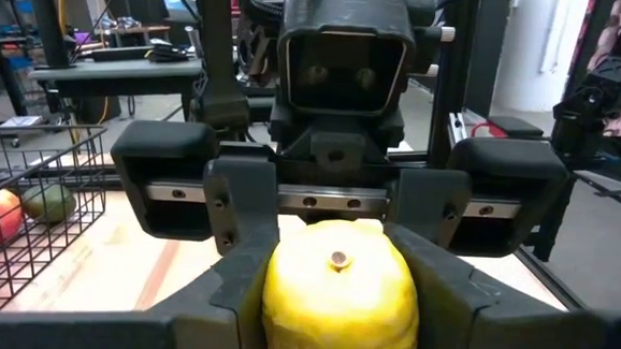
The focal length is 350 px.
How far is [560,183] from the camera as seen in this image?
14.3cm

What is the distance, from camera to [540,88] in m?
3.605

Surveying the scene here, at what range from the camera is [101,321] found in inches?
1.35

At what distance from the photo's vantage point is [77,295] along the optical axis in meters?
0.341

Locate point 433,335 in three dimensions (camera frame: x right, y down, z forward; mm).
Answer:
(27, 35, 76)

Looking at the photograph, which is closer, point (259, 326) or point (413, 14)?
point (259, 326)

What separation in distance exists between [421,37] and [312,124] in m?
0.057

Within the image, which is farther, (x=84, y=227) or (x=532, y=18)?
(x=532, y=18)

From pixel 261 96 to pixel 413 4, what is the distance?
2.515ft

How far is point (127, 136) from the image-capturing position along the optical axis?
0.142 metres

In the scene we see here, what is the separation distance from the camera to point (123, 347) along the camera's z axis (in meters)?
0.035

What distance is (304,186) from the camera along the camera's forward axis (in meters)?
0.162

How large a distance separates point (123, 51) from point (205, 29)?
733mm

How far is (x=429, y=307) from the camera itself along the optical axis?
0.077m

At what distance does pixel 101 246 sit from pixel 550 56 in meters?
4.224

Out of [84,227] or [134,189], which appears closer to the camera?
[134,189]

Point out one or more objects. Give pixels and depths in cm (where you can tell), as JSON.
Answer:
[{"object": "wire basket", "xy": [28, 214]}, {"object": "yellow corn cob", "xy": [342, 293], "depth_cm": 7.3}]

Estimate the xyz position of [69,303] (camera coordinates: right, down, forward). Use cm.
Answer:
(-23.8, 12.7, 33.2)
